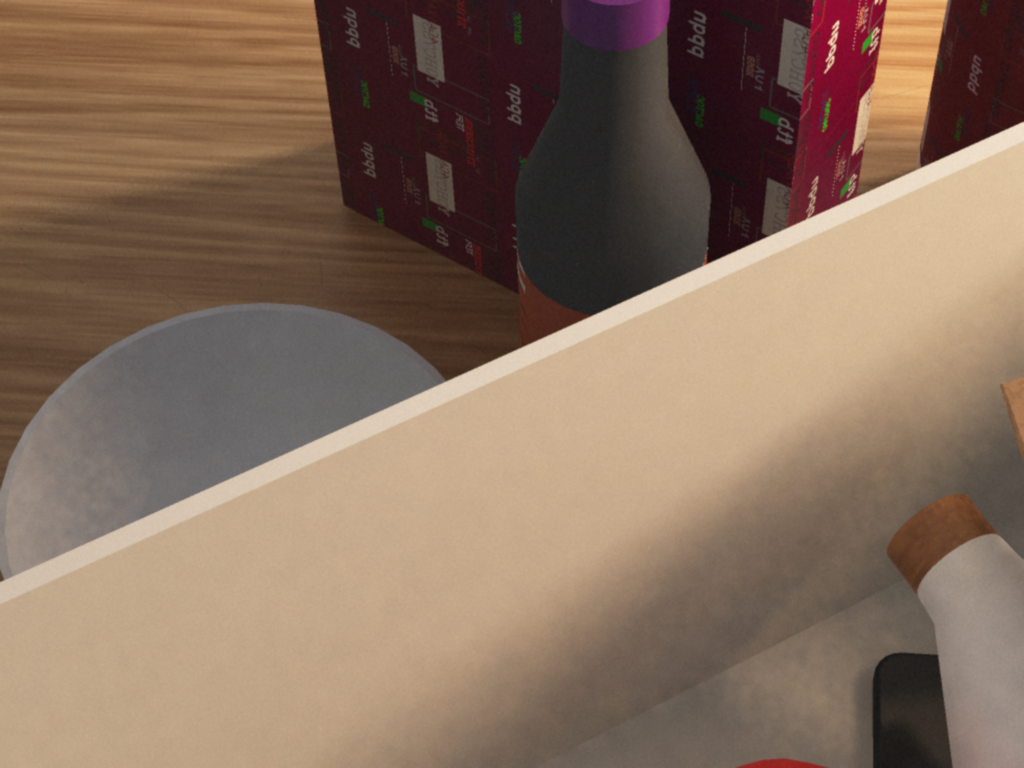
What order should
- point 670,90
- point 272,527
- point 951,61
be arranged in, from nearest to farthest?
point 272,527 < point 670,90 < point 951,61

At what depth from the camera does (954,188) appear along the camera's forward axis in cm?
53.6

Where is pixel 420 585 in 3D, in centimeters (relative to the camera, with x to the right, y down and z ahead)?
(-2.4, 5.3, 55.0)

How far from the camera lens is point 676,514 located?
23.33 inches

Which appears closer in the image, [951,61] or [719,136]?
[719,136]

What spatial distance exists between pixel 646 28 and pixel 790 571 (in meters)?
0.190

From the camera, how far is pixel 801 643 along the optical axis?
0.697 metres

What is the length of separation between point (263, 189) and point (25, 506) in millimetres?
187

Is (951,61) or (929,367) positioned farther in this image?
(951,61)

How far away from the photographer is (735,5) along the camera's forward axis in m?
0.607

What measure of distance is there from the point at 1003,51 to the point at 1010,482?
0.468ft

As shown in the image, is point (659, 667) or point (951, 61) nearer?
point (659, 667)

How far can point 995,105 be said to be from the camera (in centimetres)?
70.0

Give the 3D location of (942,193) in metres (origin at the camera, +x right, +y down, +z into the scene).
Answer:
(0.111, -0.049, 0.535)

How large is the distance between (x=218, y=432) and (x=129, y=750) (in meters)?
0.220

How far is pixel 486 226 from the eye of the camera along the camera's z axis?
30.31 inches

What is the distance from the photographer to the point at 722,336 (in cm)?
53.3

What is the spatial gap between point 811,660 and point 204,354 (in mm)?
237

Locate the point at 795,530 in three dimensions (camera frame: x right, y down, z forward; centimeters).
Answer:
(8.7, 4.5, 63.9)

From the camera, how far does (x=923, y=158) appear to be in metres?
0.765

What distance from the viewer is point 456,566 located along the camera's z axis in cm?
55.2

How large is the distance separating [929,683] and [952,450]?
8.1cm

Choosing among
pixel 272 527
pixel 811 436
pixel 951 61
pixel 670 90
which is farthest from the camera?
pixel 951 61
